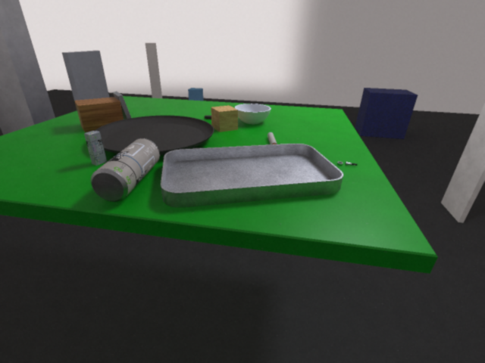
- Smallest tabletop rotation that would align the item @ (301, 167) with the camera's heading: 78 degrees
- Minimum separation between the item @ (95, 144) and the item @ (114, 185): 0.06 metres
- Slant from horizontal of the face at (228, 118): 90 degrees
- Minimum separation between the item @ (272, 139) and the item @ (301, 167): 0.01 metres
